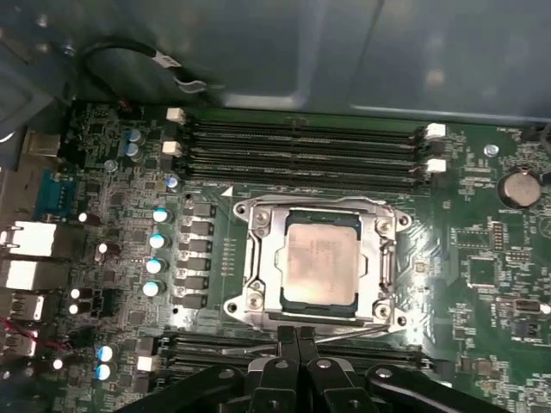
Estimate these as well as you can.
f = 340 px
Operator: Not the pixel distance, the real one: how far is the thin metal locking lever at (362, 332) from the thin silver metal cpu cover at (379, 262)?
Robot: ~1.5 inches
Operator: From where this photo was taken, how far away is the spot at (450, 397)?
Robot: ~3.7 inches
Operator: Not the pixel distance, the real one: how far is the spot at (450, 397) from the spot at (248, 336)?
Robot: ~4.5 inches
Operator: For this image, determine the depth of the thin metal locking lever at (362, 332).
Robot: ~7.3 inches
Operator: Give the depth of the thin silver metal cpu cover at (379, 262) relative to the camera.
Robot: ~7.4 inches
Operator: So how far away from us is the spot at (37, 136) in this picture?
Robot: ~7.2 inches
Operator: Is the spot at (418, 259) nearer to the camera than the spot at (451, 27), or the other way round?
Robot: the spot at (451, 27)
